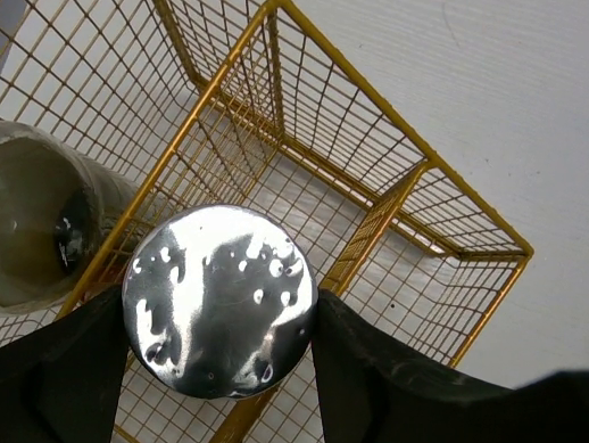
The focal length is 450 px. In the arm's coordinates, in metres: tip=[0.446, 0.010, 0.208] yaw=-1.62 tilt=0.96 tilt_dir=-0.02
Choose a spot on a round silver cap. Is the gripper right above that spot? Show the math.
Round silver cap: at (213, 311)
Where the gripper would land: (221, 296)
Offset right in the image: about 0.000 m
Offset up in the image: about -0.003 m
Image right, in the arm's axes = (cos(yaw), sin(yaw)) = (cos(-1.62), sin(-1.62)) = (-0.049, -0.999)
Image up, in the arm's axes = (-sin(yaw), cos(yaw)) = (0.999, -0.049)
Move = offset right * image right + offset up * image up = 0.000 * (-0.049, -0.999) + (-0.003) * (0.999, -0.049) = (-0.003, 0.000) m
New position = tip + move = (0.446, 0.010) + (-0.003, 0.000) = (0.443, 0.010) m
Length of the move = sqrt((-0.003)^2 + 0.000^2) = 0.003 m
Lined up (within 0.02 m)? 0.003 < 0.02, so yes
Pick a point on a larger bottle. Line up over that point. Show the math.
Larger bottle: at (8, 230)
Where the gripper would land: (221, 296)
Offset right in the image: about -0.062 m
Offset up in the image: about 0.021 m
Image right, in the arm's axes = (cos(yaw), sin(yaw)) = (cos(-1.62), sin(-1.62)) = (-0.049, -0.999)
Image up, in the arm's axes = (-sin(yaw), cos(yaw)) = (0.999, -0.049)
Move = offset right * image right + offset up * image up = -0.062 * (-0.049, -0.999) + 0.021 * (0.999, -0.049) = (0.024, 0.061) m
New position = tip + move = (0.446, 0.010) + (0.024, 0.061) = (0.470, 0.071) m
Length of the move = sqrt(0.024^2 + 0.061^2) = 0.066 m
Lined up to begin with (within 0.02 m)? 0.066 >= 0.02, so no
